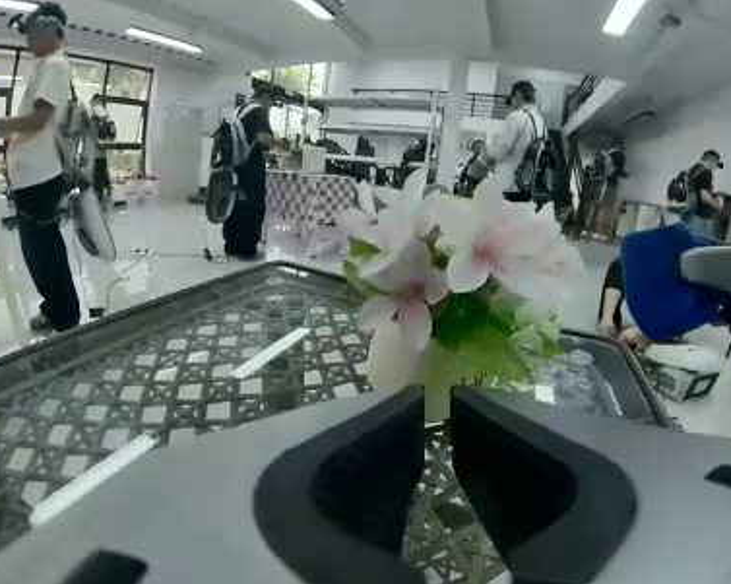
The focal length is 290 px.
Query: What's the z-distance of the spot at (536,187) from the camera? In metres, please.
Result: 1.829 metres.
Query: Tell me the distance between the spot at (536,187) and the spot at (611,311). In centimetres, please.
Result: Close to 106.6 centimetres.
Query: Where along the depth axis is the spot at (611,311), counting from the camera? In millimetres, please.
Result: The camera is 1514 millimetres from the spot at (611,311).
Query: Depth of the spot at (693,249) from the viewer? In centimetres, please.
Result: I'd say 11.9 centimetres.
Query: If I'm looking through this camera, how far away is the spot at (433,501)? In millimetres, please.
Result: About 193 millimetres.
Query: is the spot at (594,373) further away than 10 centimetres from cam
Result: Yes.
